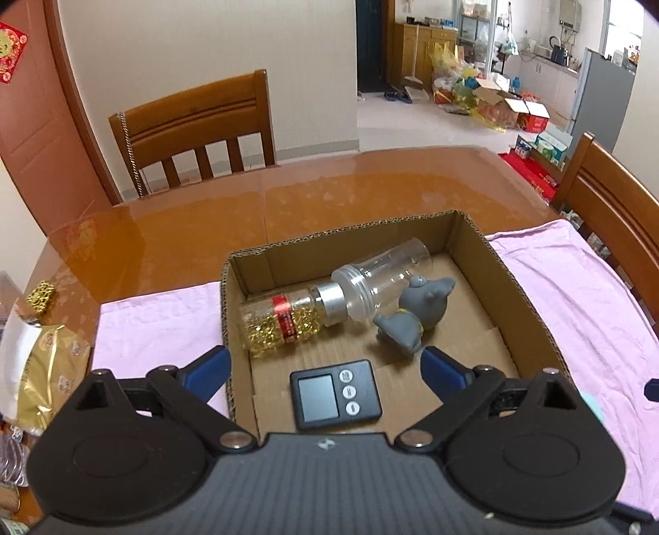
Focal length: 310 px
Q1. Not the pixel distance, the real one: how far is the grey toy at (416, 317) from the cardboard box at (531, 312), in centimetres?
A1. 10.4 cm

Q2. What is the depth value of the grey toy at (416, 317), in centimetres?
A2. 24.8 cm

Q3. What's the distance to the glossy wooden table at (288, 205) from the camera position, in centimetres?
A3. 43.6 cm

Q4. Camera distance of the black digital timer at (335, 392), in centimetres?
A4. 23.3 cm

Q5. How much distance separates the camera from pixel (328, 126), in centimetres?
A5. 192.4 cm

